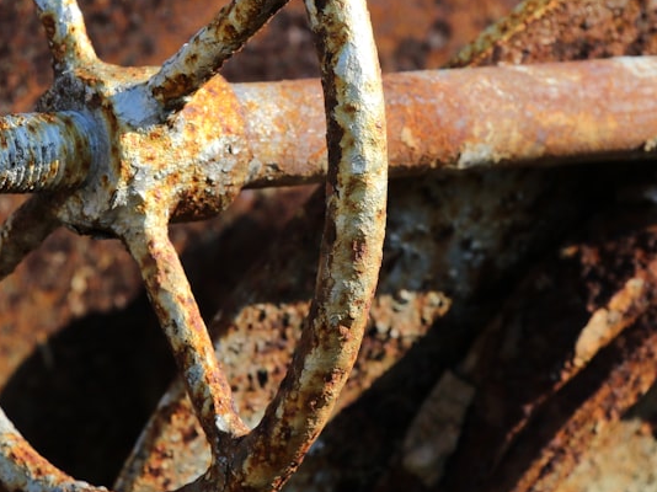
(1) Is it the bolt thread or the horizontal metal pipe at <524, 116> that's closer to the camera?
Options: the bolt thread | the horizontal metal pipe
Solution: the bolt thread
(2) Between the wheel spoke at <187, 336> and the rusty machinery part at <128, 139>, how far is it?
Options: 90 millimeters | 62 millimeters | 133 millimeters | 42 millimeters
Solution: 62 millimeters
